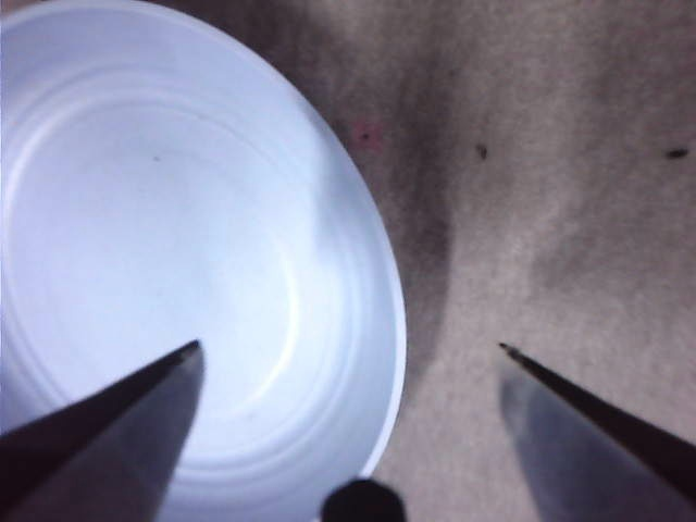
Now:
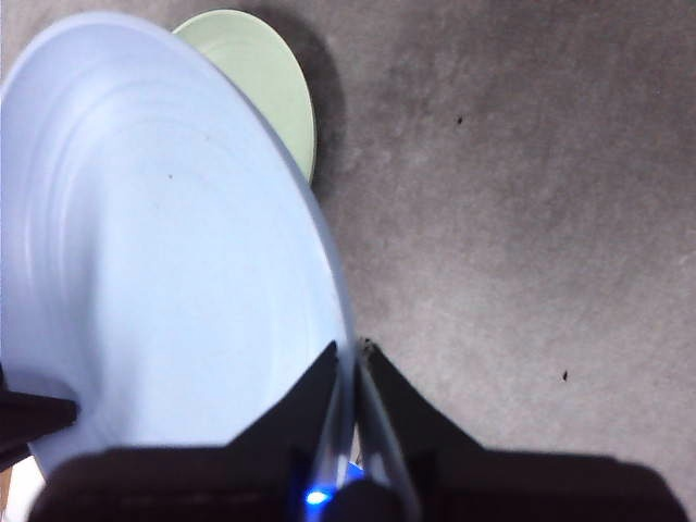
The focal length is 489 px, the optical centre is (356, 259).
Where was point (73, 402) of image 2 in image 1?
out of view
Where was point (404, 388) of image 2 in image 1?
on the gripper
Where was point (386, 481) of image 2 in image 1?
on the gripper
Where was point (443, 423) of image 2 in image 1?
on the gripper
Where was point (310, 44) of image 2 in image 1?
out of view
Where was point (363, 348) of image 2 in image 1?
on the gripper
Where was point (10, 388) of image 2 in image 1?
out of view
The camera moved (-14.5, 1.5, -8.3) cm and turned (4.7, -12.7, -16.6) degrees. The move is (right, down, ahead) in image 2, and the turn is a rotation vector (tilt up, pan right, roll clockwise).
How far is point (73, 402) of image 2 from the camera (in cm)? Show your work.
Match in image 1: out of view, so can't triangulate
Depth by eye ~ 22.4 cm
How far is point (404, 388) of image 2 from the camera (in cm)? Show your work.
Match in image 1: it moves with the camera, so can't triangulate
Depth by eye ~ 10.3 cm
